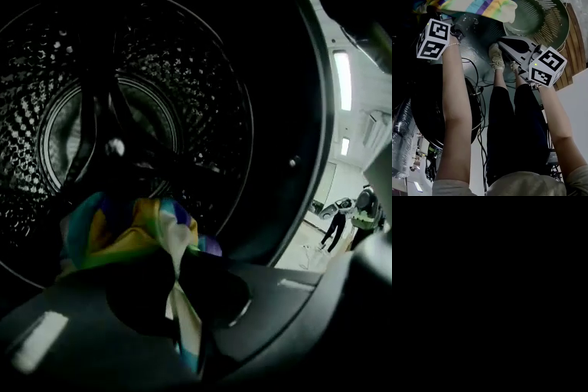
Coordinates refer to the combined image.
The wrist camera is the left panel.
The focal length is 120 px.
Between the point at 169,190 and the point at 197,131, the object deeper in the scene is the point at 169,190.
Between the point at 75,154 and the point at 159,126, the object deeper in the scene is the point at 159,126.
Between the point at 165,89 and the point at 79,148, the object deeper in the scene is the point at 165,89.
The point at 192,130 appears at a camera distance of 36 centimeters.
A string stretched from the point at 197,131 to the point at 159,126 would measure 16 centimeters.
Taking depth into account, the point at 165,89 and the point at 79,148 are 34 centimeters apart.
Measured in 3D, the distance from the point at 169,190 to the point at 75,154 is 38 centimeters.
